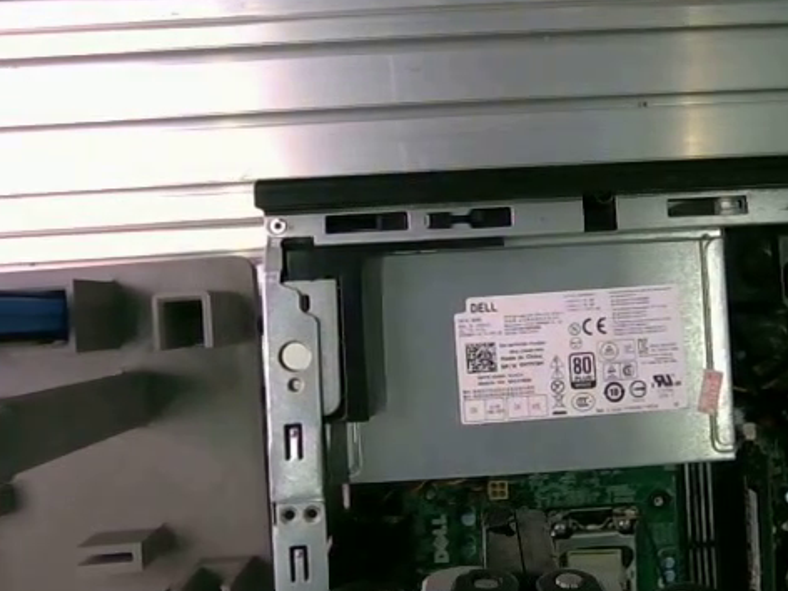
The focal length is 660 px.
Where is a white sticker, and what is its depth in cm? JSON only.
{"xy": [570, 353], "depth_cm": 22.3}
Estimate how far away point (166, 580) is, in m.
0.365
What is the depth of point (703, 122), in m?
0.389
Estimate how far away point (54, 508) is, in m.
0.366
